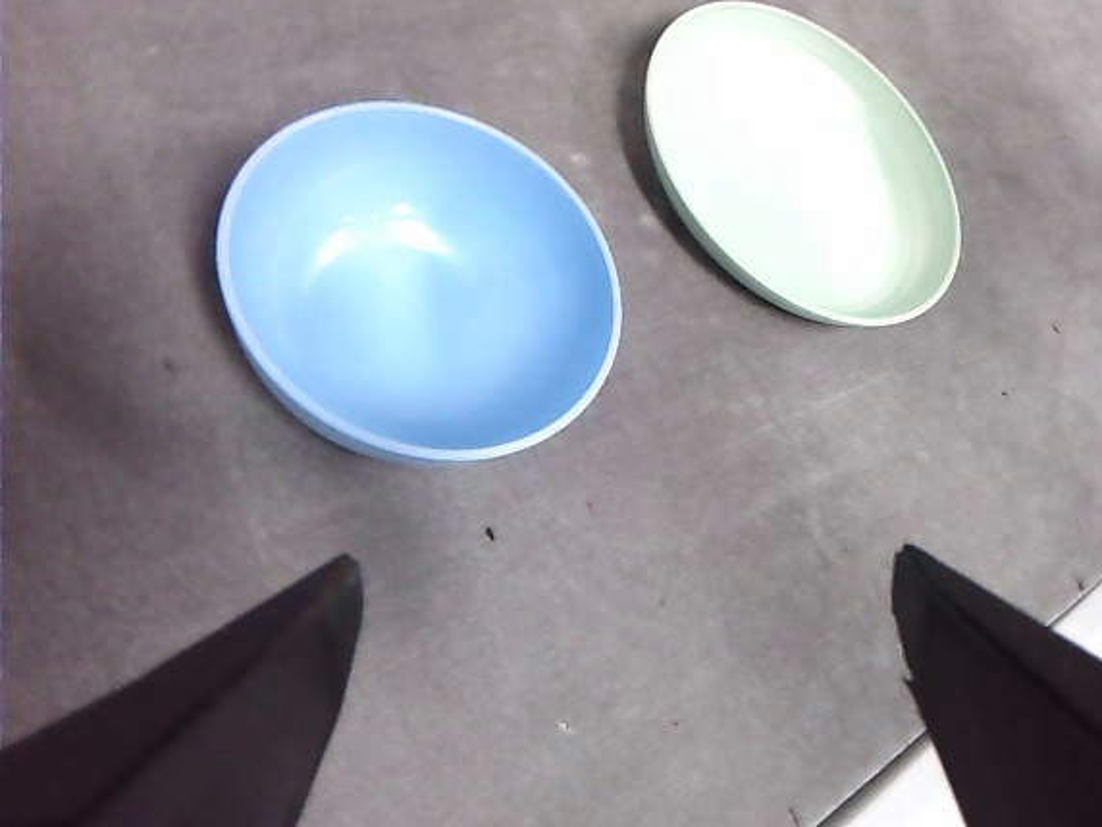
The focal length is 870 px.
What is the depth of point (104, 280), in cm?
29.9
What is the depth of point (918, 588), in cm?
11.0
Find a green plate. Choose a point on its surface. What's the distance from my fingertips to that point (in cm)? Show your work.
Where the fingertips would meet: pixel (637, 575), depth ≈ 12.3 cm
Green plate: pixel (802, 170), depth ≈ 48.9 cm
Forward = object depth − fingertip depth = 48.9 − 12.3 = 36.6 cm
Right of the fingertips ≈ 9.5 cm
Down from the fingertips ≈ -13.9 cm
Straight-line distance = √(forward² + right² + down²) = √(36.6² + 9.5² + (-13.9)²) = 40.3 cm
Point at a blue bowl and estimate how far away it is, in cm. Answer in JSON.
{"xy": [420, 295], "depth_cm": 34.3}
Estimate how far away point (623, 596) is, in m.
0.34
